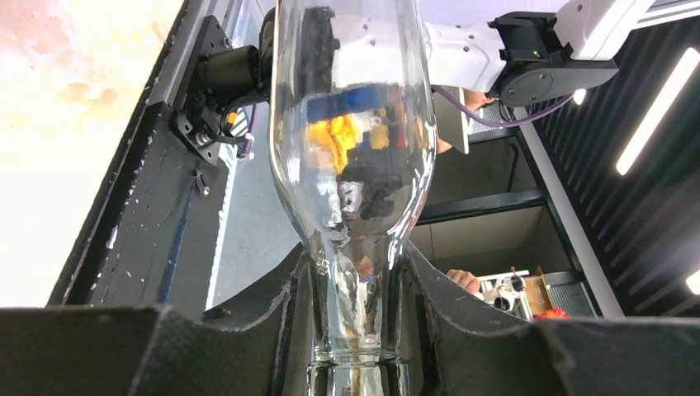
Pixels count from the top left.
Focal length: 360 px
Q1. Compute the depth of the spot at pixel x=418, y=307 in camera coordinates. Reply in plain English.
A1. Approximately 0.087 m.

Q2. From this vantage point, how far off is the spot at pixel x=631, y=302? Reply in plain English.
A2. Looks like 3.408 m.

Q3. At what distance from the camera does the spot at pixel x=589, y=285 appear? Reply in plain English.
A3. Looks like 3.732 m.

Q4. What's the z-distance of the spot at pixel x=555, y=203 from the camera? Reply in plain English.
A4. I'd estimate 4.313 m.

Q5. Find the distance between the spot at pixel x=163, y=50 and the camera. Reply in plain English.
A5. I'd estimate 0.345 m.

